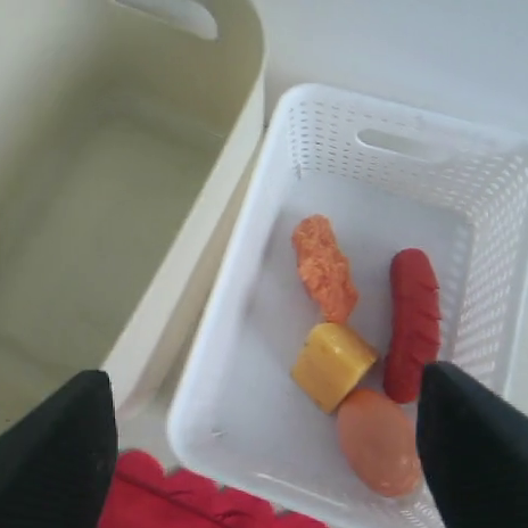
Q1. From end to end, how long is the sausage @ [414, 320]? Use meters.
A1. 0.094

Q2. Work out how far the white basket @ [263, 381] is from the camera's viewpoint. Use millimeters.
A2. 348

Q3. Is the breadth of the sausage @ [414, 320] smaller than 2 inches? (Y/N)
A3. Y

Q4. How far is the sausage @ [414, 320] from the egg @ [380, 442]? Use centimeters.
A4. 7.5

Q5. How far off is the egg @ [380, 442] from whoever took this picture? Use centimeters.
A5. 30.6

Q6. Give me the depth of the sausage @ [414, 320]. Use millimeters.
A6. 337

